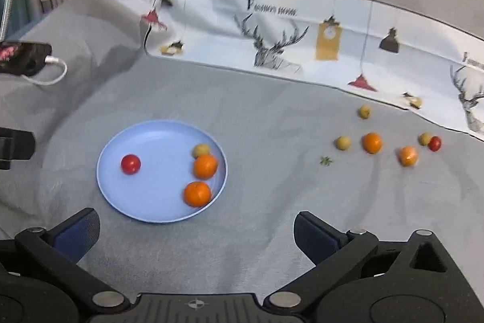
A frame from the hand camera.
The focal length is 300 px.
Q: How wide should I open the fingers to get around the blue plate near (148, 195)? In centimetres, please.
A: Somewhere near 19.8 centimetres.
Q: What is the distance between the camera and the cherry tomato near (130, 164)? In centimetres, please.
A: 44.9 centimetres or so.
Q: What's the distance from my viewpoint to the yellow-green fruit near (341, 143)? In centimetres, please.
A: It's 50.5 centimetres away.
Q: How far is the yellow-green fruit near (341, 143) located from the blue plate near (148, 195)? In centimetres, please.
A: roughly 35.2 centimetres
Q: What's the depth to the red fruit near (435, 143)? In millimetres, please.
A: Approximately 493 millimetres.
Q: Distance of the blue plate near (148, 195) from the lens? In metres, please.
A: 0.434 metres from the camera.
